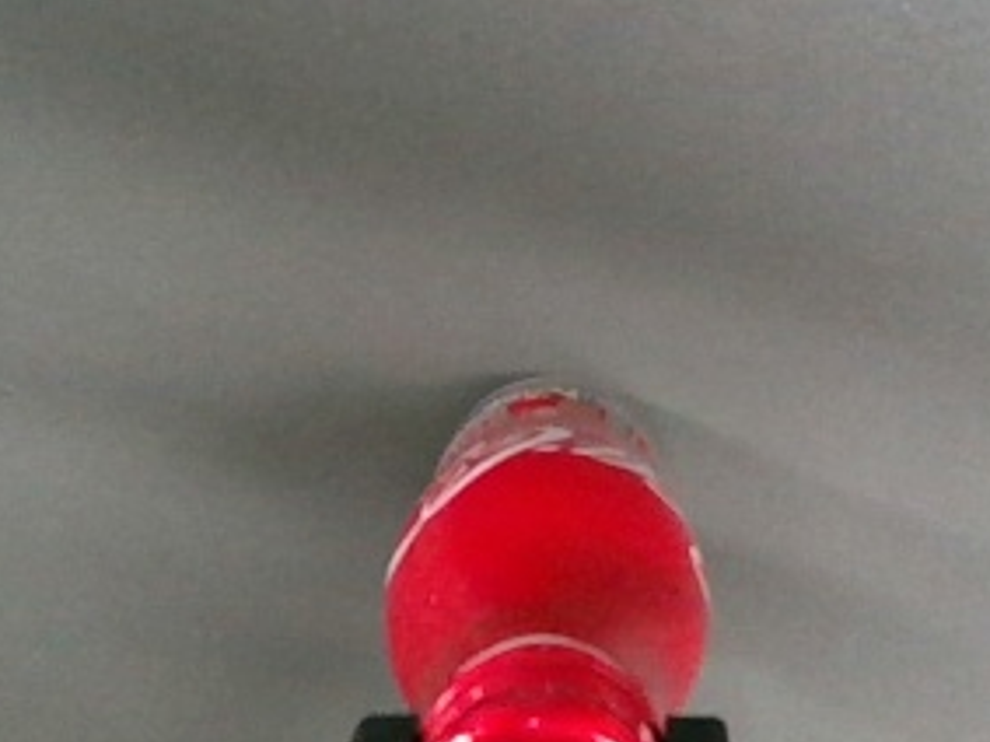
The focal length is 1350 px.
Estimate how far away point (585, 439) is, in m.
0.221
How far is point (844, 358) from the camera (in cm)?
32.0
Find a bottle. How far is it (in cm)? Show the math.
Pixel: (547, 589)
Edges: (390, 632), (688, 695)
Size in the image = √((688 − 390)² + (695 − 632)²) = 305 px
Actual size ≈ 4.1 cm
Distance = focal length × actual size ÷ size in the image = 1350 × 4.1 ÷ 305 = 18.1 cm
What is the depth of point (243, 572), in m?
0.323
